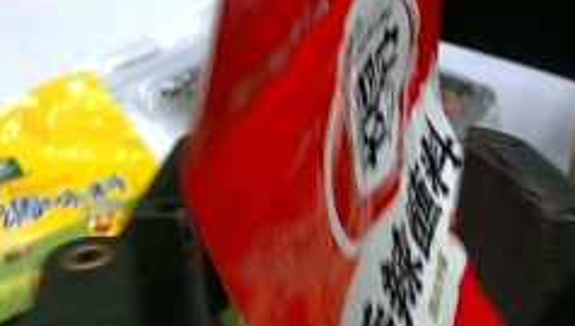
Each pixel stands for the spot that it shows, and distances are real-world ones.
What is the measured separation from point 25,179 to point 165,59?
16.1cm

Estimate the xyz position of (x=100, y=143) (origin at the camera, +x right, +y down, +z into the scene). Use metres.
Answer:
(-0.103, -0.011, 0.290)

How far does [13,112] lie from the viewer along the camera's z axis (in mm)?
295

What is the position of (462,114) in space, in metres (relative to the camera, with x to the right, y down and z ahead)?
(0.109, -0.030, 0.322)

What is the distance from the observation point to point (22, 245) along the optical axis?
0.22 meters

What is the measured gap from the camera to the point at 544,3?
0.90m

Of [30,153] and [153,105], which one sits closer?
[30,153]

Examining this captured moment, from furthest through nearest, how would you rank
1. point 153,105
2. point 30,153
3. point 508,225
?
point 153,105 > point 30,153 > point 508,225

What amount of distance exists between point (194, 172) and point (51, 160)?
244mm

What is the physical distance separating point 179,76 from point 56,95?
96mm

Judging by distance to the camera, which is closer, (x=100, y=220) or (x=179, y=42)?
(x=100, y=220)

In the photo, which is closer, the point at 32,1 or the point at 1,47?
the point at 1,47

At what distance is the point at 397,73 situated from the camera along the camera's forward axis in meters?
0.14

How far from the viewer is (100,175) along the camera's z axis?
271mm

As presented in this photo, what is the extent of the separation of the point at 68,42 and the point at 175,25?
8.8cm

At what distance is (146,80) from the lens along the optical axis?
0.37 m

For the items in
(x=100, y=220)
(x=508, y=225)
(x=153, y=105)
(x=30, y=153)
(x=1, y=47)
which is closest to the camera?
(x=508, y=225)

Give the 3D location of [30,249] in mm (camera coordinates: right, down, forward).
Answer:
(-108, 36, 222)

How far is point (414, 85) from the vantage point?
152mm

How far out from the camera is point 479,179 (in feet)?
0.31

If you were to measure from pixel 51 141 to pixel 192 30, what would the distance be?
19.5 cm

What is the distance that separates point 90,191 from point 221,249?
208 millimetres

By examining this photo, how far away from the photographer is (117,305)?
0.06 meters
